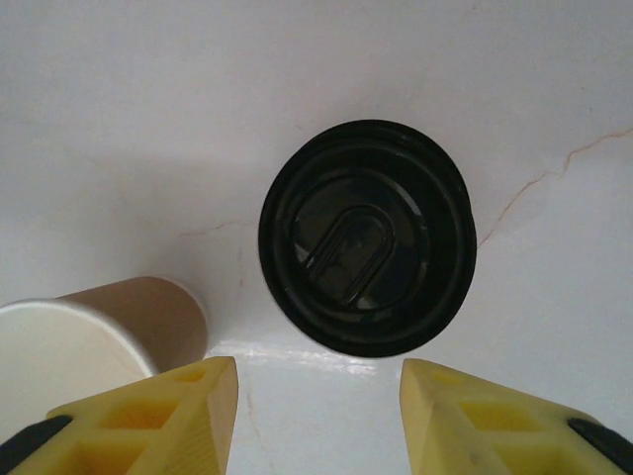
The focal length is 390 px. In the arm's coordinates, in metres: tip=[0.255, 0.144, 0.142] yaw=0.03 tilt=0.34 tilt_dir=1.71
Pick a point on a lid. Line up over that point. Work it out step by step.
Lid: at (368, 241)
Where the gripper would land: (326, 290)
Error right in the image ~ 0.020 m
Error up in the image ~ 0.020 m
Image right, in the arm's axes = (cos(yaw), sin(yaw)) = (cos(0.03), sin(0.03)) = (1.000, 0.030)
Image up, in the arm's axes = (-sin(yaw), cos(yaw)) = (-0.030, 1.000)
Move = error right * image right + error up * image up = 0.020 * (1.000, 0.030) + 0.020 * (-0.030, 1.000) = (0.019, 0.021) m
New position = tip + move = (0.255, 0.144) + (0.019, 0.021) = (0.274, 0.165) m
Length of the move = sqrt(0.019**2 + 0.021**2) = 0.028 m
Already lined up (within 0.02 m)? 0.028 >= 0.02, so no
